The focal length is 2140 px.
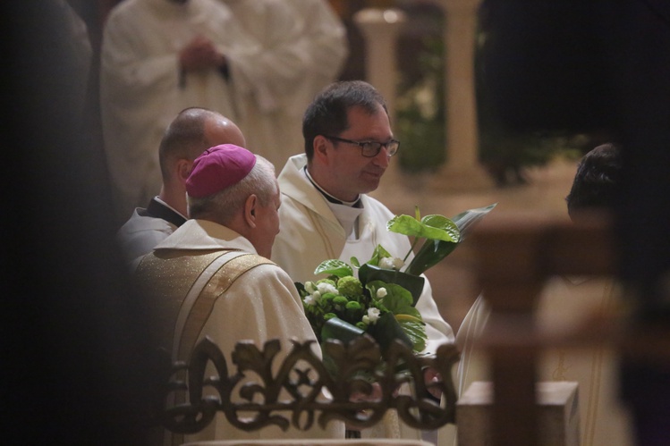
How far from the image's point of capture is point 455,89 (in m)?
22.8

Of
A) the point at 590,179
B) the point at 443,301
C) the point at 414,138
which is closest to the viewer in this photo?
the point at 590,179

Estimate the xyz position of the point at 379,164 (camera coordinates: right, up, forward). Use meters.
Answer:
(0.19, 0.25, 9.18)

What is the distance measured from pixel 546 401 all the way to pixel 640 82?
136 centimetres

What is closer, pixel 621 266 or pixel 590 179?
pixel 621 266

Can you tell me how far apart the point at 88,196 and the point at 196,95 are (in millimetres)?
11430

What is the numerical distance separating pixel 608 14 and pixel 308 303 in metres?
4.04

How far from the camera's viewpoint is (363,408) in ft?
16.0

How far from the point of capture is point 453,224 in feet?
25.2

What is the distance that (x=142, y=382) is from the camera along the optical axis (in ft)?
14.7

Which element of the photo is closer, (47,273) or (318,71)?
(47,273)

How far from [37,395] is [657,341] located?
4.78 ft

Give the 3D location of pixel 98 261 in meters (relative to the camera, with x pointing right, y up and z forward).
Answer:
(-0.45, -0.07, 4.09)

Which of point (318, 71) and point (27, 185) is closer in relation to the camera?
point (27, 185)

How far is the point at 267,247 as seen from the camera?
23.8ft

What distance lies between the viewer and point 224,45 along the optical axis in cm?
1570

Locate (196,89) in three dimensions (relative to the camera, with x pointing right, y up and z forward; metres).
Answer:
(-1.00, 0.96, 15.40)

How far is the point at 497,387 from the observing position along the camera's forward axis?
392 cm

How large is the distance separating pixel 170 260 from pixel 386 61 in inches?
635

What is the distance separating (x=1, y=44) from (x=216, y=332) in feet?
8.97

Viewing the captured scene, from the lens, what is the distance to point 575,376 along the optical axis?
23.3 ft

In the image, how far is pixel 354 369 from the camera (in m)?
4.83

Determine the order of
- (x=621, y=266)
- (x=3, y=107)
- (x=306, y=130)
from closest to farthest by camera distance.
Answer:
1. (x=621, y=266)
2. (x=3, y=107)
3. (x=306, y=130)
